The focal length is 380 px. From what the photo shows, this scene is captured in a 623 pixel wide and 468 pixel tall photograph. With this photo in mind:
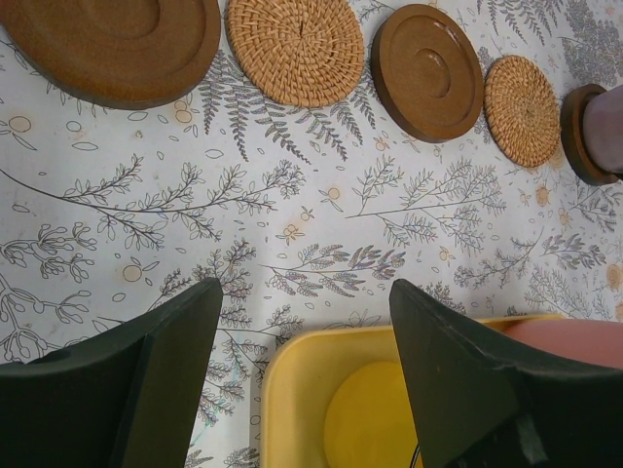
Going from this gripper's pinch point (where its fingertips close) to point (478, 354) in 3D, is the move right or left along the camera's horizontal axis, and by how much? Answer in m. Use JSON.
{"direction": "right", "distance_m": 0.037}

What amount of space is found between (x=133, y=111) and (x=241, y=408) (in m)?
0.177

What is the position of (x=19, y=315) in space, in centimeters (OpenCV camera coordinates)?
(-13.8, 3.6, 17.6)

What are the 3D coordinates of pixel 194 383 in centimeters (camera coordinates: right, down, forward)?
(-3.6, 4.4, 11.5)

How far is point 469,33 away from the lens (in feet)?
1.098

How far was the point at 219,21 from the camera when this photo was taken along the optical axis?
0.723 ft

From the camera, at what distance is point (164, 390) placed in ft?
0.302

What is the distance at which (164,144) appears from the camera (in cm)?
21.1

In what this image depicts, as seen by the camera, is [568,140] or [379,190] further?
[568,140]

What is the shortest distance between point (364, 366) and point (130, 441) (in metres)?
0.195

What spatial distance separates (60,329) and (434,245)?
0.248m

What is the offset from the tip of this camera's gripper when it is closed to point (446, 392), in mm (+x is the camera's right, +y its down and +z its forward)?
(35, 18, -60)

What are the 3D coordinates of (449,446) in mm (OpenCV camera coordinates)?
(32, 48, 88)

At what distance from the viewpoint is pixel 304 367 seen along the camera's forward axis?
234 millimetres

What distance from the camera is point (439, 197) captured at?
30.2 cm

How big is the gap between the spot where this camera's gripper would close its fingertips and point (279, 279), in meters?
0.088

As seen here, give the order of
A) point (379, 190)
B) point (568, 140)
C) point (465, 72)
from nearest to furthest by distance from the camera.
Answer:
point (379, 190) → point (465, 72) → point (568, 140)

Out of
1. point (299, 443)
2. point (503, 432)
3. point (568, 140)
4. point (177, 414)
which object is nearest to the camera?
point (503, 432)

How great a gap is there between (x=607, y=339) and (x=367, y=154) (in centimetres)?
19.9

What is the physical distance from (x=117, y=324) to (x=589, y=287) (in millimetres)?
432

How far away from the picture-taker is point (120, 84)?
0.637ft

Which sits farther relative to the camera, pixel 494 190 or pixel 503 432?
pixel 494 190

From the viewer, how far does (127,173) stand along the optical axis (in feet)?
0.661

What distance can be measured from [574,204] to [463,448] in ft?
1.302

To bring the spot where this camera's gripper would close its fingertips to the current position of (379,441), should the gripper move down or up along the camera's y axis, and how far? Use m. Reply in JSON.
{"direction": "down", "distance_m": 0.084}

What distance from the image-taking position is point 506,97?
343mm

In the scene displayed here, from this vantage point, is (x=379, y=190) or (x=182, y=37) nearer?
(x=182, y=37)
